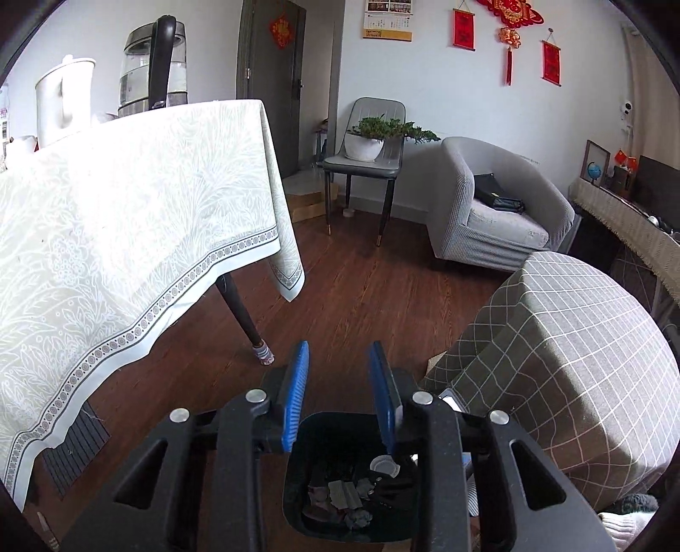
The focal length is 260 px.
Prompt: Give me the range from the camera to the spot at x=347, y=499. [centimeters] Leave out the unit.
Response: 42.2

Prompt: how far away is pixel x=326, y=295 from the camera in this shot
[centimeters] Leave out the unit.
Response: 107.5

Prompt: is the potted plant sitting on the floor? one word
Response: No

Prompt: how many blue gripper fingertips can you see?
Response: There are two blue gripper fingertips.

Prompt: Does the camera see pixel x=167, y=262 from a shorter distance than pixel x=225, y=235? (yes/no)
Response: Yes

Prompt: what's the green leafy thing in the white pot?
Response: It's a potted plant.

Prompt: Need to know if pixel x=241, y=438 is further from the camera than pixel x=426, y=99. (yes/no)
Response: No

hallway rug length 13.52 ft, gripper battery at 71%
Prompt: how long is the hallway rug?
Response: 13.52 ft

